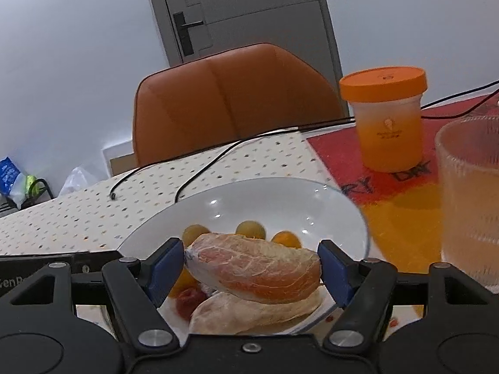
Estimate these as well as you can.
Moving from the peeled pomelo segment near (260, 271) to the orange-lidded jar, does the horizontal pixel coordinate increase?
yes
If the robot pushed the orange-lidded jar sideways toward the peeled pomelo segment, would it push to the right or left, as seen by the camera?
left
